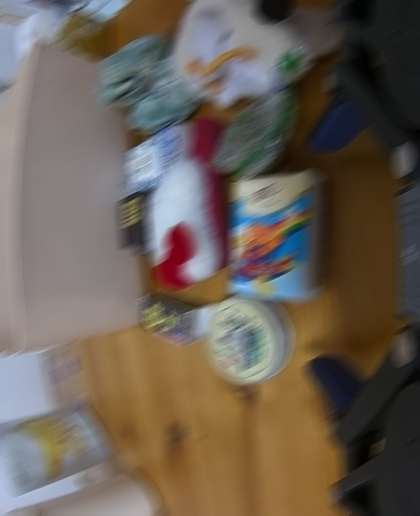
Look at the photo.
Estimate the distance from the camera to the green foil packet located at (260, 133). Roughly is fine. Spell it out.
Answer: fifteen centimetres
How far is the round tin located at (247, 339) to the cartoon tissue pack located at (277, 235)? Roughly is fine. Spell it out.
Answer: six centimetres
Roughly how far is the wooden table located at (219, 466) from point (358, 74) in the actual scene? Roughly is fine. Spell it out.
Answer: twenty-seven centimetres
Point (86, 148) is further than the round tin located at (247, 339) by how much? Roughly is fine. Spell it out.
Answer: six centimetres
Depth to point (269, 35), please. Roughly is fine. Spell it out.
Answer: fifteen centimetres
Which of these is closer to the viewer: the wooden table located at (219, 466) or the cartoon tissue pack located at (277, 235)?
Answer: the cartoon tissue pack
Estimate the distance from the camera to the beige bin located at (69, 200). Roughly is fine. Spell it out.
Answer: twenty-one centimetres
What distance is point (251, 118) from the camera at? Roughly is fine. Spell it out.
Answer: sixteen centimetres
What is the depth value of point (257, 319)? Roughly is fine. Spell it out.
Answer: seventeen centimetres
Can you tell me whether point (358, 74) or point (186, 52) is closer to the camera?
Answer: point (358, 74)
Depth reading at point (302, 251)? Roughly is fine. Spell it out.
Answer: fifteen centimetres
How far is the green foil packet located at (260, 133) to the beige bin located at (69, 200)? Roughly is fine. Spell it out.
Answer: fourteen centimetres
